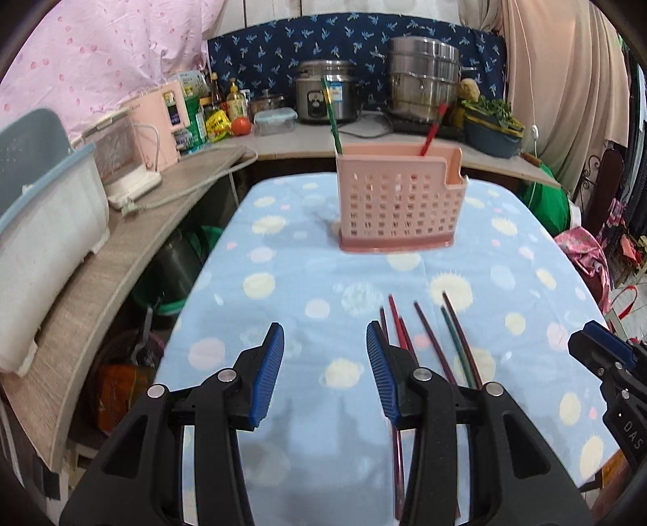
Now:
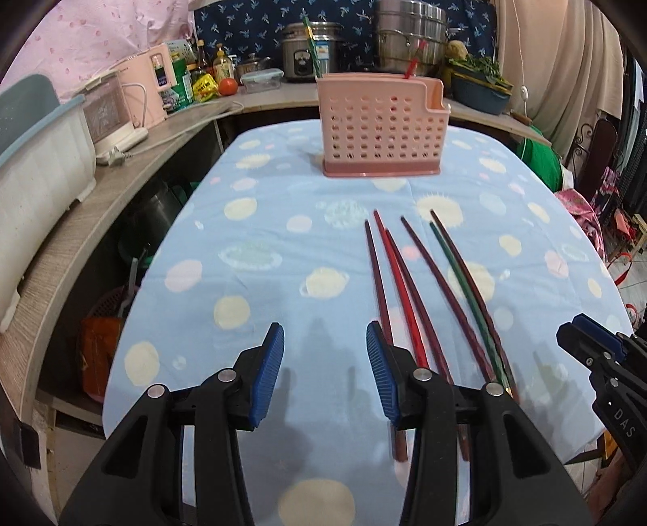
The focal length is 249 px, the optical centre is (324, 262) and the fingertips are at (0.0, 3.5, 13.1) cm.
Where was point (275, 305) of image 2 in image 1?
[296, 393]
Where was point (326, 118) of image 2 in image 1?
[346, 196]
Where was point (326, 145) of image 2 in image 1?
[344, 219]
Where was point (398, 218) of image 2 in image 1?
[411, 303]
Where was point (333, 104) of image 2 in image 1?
[353, 182]
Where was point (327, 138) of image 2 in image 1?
[345, 213]
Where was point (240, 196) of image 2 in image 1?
[258, 270]
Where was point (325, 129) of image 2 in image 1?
[344, 205]
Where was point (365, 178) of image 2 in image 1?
[381, 254]
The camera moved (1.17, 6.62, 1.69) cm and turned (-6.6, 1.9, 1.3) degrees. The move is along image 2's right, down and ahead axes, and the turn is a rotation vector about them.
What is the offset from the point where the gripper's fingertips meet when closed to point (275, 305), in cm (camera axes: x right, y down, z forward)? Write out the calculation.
In image 1: (296, 393)
Lens distortion: too large to triangulate
Depth ≈ 21.5 cm
Right of the camera = (x - centre x) × depth / focal length = (275 - 324) × 21.5 / 249 = -4.2 cm
Down from the camera = (y - centre y) × depth / focal length = (305 - 262) × 21.5 / 249 = 3.7 cm
From the fingertips = (right, down, depth) - fingertips = (-4.2, 3.7, 21.5) - (0.0, 3.5, 13.1) = (-4.2, 0.2, 8.4) cm
Between the fingers? no
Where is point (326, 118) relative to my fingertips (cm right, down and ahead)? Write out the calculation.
In image 1: (346, 196)
Lens distortion: too large to triangulate
Depth ≈ 28.1 cm
Right of the camera ≈ 0.3 cm
Down from the camera ≈ -18.4 cm
From the fingertips = (right, down, depth) - fingertips = (0.3, -18.4, 28.1) - (0.0, 3.5, 13.1) = (0.3, -21.9, 15.0) cm
Between the fingers? no
